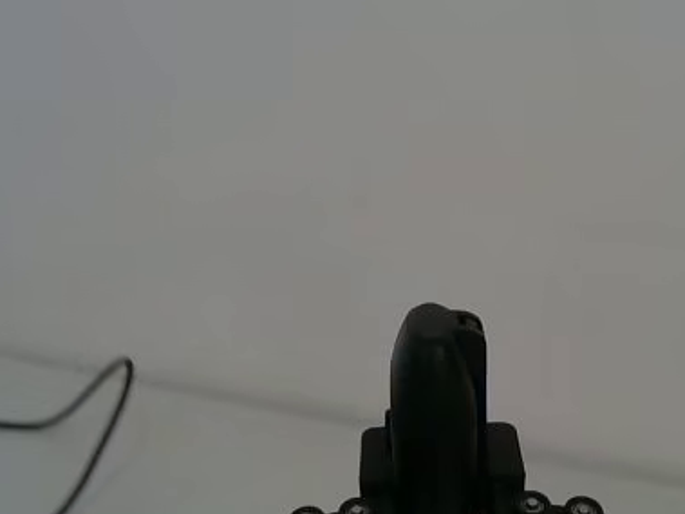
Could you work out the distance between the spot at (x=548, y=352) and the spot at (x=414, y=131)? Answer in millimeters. 176 mm
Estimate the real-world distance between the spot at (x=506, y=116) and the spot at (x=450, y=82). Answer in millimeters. 41 mm
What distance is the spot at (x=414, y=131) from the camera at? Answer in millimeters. 461 mm
